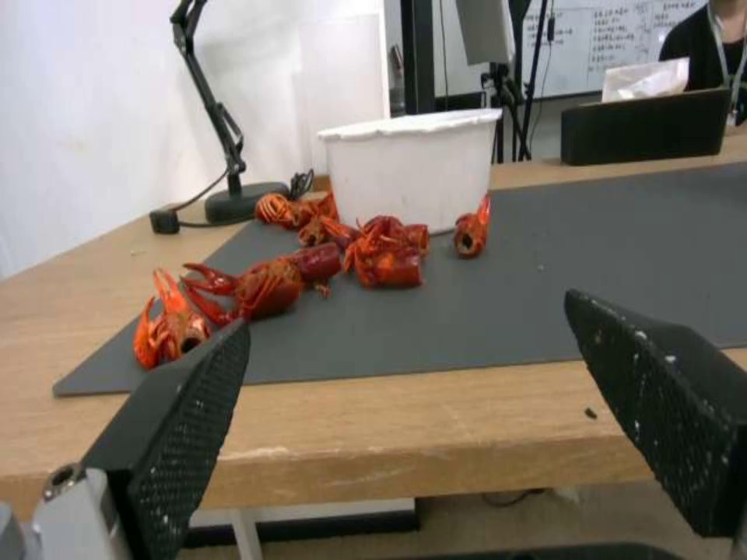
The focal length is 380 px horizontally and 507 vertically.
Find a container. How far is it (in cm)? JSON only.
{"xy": [419, 169], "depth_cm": 38.5}
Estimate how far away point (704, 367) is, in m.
0.076
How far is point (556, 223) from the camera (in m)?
0.403
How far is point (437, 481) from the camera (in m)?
0.172
